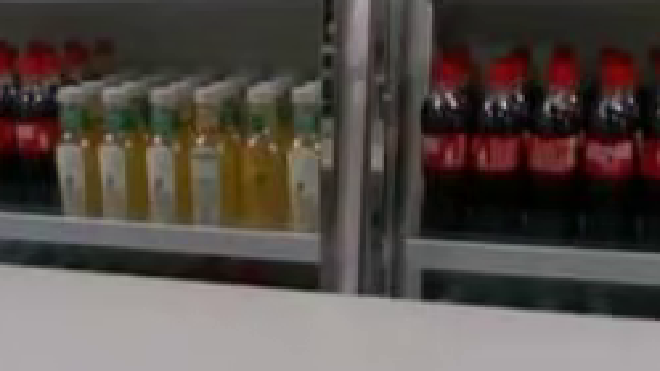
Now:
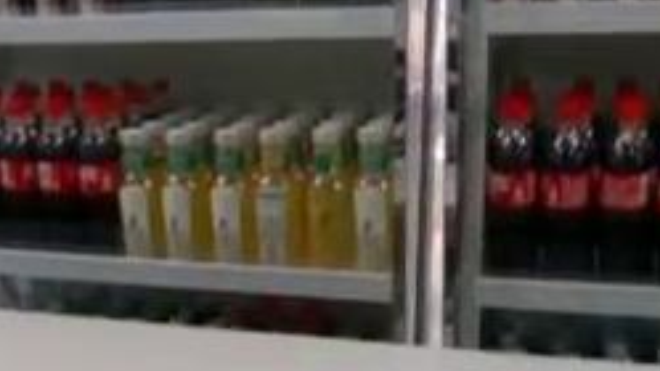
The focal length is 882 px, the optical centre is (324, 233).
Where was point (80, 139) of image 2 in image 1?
[18, 97]
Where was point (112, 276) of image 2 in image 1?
[49, 236]
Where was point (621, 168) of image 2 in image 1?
[550, 131]
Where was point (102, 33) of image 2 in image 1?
out of view
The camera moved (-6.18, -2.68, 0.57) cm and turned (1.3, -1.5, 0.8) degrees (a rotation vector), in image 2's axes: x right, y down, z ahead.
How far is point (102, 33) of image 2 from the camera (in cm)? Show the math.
Match in image 1: out of view, so can't triangulate
Estimated depth ≈ 127.9 cm
